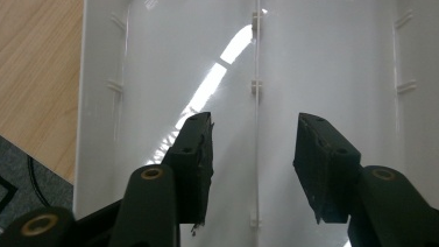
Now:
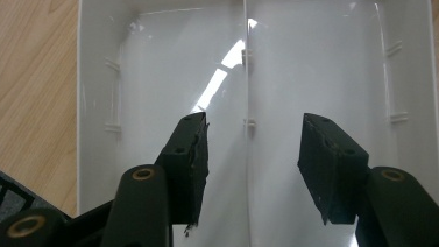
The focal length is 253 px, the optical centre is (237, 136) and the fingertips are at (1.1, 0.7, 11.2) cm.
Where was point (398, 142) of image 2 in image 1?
[405, 113]
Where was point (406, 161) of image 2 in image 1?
[413, 132]
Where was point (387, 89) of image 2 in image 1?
[395, 60]
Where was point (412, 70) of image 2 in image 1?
[422, 39]
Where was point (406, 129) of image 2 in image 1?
[415, 98]
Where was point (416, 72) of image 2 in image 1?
[426, 41]
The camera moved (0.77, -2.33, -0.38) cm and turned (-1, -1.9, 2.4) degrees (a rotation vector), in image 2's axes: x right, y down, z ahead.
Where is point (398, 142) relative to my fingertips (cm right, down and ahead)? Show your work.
Same point in image 1: (405, 113)
Lens distortion: small
Without the rotation = (405, 113) rotated by (1, 1.9, -2.4) degrees = (416, 101)
Disparity in y = 101 - 142 = -41 px
Pixels from centre = 101 - 136 = -35 px
Depth = (focal length * move down - pixels from centre * move ahead) / disparity = (253 * (-2.33) - (-35) * (-0.38)) / (-41) = (-589.49 - 13.3) / (-41) = -602.79 / (-41) = 14.7 cm
Right of the camera ~ 9.5 cm
Down from the camera ~ 0.3 cm
From the fingertips = (right, down, depth) - fingertips = (9.5, 0.3, 14.7) - (1.1, 0.7, 11.2) = (8.4, -0.4, 3.5) cm
Is that point where the fingertips would close? no
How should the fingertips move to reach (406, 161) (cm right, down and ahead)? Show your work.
Same point in image 1: (413, 132)
Lens distortion: small
Without the rotation = (413, 132) rotated by (1, 1.9, -2.4) degrees = (425, 120)
Disparity in y = 120 - 161 = -41 px
Pixels from centre = 120 - 136 = -16 px
Depth = (focal length * move down - pixels from centre * move ahead) / disparity = (253 * (-2.33) - (-16) * (-0.38)) / (-41) = (-589.49 - 6.08) / (-41) = -595.57 / (-41) = 14.5 cm
Right of the camera = (x - centre x) * depth / focal length = (406 - 237) * 14.5 / 253 = 9.7 cm
Down from the camera = (y - centre y) * depth / focal length = (161 - 136) * 14.5 / 253 = 1.4 cm
From the fingertips = (right, down, depth) - fingertips = (9.7, 1.4, 14.5) - (1.1, 0.7, 11.2) = (8.6, 0.7, 3.3) cm
Is that point where the fingertips would close? no
